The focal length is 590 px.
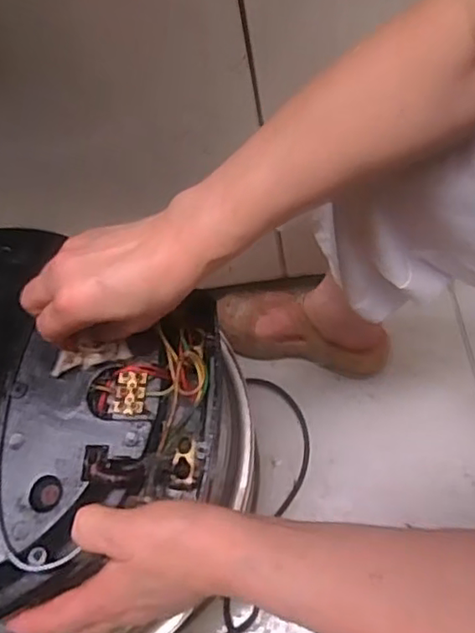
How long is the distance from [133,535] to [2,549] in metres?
0.089

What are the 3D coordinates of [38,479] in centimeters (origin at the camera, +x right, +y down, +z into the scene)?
(-12.6, 9.6, 43.3)

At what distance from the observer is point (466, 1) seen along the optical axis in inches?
10.40

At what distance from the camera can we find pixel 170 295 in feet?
1.250

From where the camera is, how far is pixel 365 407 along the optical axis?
0.827 meters

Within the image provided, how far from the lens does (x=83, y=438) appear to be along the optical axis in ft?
1.447

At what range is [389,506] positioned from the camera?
0.784 meters

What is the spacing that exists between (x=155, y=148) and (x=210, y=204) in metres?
0.203

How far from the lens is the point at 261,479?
2.665 feet

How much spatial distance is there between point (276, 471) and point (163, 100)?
0.509m

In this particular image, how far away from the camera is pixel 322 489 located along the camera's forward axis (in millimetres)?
803

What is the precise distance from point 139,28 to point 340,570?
383mm

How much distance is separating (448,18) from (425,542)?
278 mm

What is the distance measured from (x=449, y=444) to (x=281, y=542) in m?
0.499

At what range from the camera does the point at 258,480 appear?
81.2 cm

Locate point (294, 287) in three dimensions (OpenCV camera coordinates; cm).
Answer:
(8.5, -5.1, 85.9)

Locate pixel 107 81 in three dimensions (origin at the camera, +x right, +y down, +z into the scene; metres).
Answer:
(-0.109, -0.200, 0.473)

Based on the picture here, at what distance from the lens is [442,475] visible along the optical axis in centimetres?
78.5
